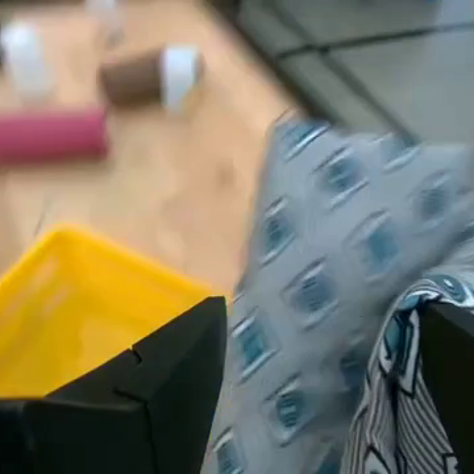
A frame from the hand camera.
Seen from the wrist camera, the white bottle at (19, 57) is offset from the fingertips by 26.2 cm to the left.
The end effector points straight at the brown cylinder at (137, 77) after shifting 15.9 cm to the left and 5.8 cm up.
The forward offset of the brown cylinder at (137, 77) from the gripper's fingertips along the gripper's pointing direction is 38.6 cm.
